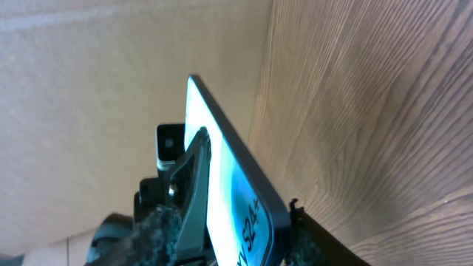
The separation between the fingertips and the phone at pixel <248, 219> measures 0.006 m.
